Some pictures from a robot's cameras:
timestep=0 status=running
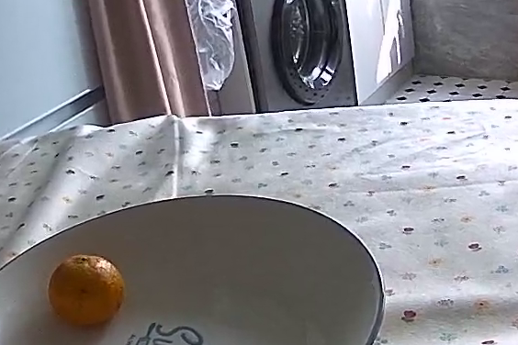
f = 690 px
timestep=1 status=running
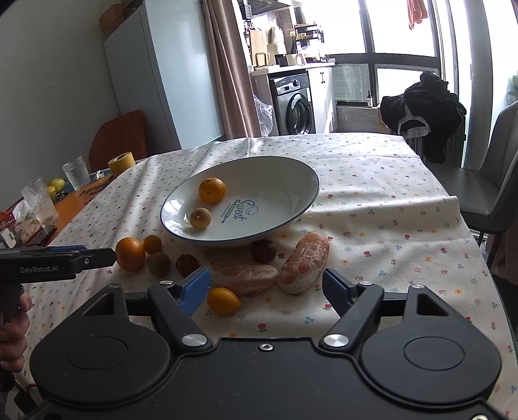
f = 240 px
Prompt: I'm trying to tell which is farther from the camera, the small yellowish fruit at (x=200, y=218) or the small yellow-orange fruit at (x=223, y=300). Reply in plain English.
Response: Of the small yellowish fruit at (x=200, y=218) and the small yellow-orange fruit at (x=223, y=300), the one sitting further away is the small yellowish fruit.

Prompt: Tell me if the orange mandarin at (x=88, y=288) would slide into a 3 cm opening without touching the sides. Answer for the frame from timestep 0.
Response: no

